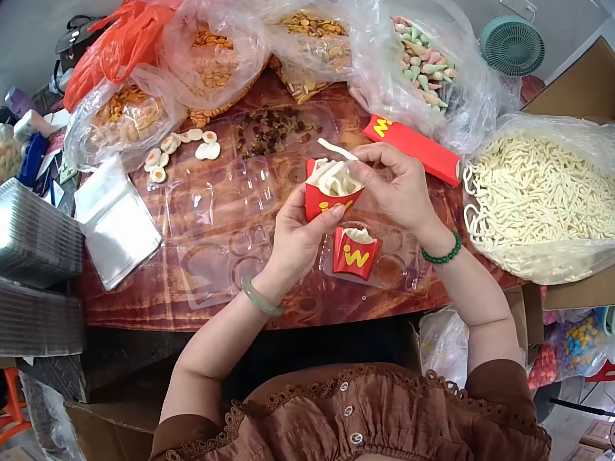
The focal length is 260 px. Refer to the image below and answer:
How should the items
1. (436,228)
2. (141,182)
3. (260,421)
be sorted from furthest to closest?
(141,182)
(436,228)
(260,421)

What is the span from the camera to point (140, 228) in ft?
1.376

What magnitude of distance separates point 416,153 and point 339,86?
237mm

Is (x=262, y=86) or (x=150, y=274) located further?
(x=262, y=86)

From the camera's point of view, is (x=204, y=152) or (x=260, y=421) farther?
(x=204, y=152)

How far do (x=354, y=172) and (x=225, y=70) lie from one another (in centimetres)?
33.8

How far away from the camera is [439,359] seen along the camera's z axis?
626mm

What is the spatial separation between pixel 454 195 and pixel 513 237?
173 mm

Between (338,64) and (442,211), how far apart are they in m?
0.377

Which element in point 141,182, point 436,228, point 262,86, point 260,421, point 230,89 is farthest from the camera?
point 262,86

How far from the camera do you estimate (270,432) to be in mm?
191

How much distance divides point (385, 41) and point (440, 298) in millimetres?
509

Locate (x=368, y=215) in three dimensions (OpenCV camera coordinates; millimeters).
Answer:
(112, -28, 462)

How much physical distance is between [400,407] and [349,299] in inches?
9.07

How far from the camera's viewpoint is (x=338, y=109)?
20.51 inches

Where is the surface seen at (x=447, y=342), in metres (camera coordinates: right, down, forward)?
(0.422, 0.338, 0.644)

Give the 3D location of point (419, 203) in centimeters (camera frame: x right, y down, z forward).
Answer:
(12.5, -3.1, 27.0)

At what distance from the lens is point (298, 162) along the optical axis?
47.5 centimetres

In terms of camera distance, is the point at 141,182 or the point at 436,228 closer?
the point at 436,228

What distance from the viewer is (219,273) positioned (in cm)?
41.6

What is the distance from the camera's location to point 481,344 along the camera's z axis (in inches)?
10.37

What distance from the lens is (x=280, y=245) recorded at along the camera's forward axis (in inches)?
12.11

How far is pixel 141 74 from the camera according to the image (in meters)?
0.360
